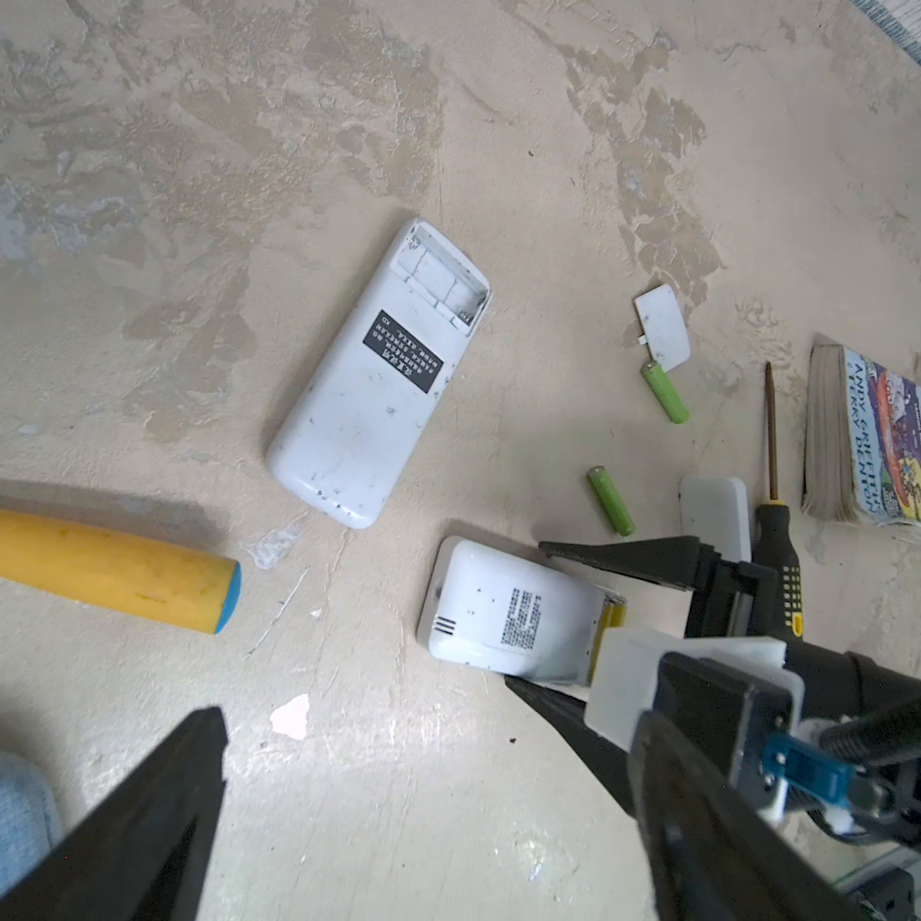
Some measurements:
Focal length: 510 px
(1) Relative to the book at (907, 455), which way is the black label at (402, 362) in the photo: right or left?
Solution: left
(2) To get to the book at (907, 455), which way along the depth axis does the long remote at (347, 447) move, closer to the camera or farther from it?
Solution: farther
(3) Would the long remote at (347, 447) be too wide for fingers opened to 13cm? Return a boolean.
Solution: false
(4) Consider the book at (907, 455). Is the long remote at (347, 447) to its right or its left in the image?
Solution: left
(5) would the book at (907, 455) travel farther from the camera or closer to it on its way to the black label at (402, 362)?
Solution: closer
